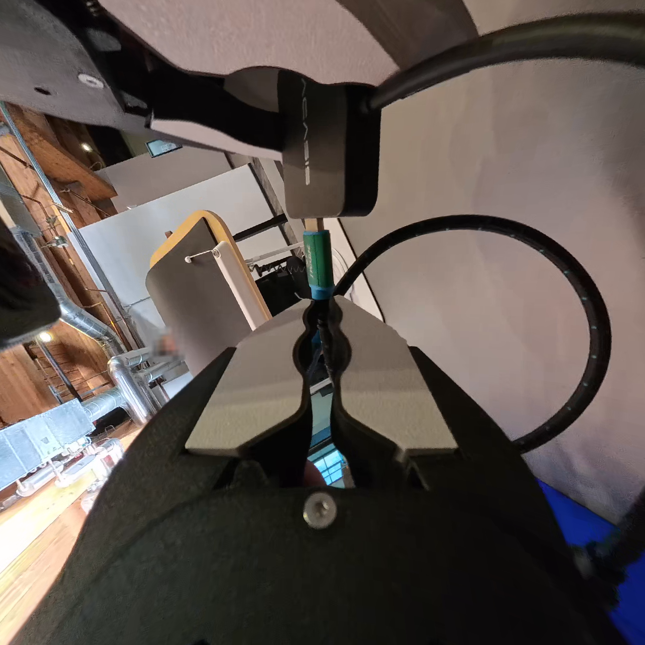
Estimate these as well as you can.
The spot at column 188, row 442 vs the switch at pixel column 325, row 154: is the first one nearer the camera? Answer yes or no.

Yes

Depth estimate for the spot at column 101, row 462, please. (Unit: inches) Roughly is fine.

I'd estimate 98in.

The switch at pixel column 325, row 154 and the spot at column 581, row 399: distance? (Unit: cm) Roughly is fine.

I get 16cm.

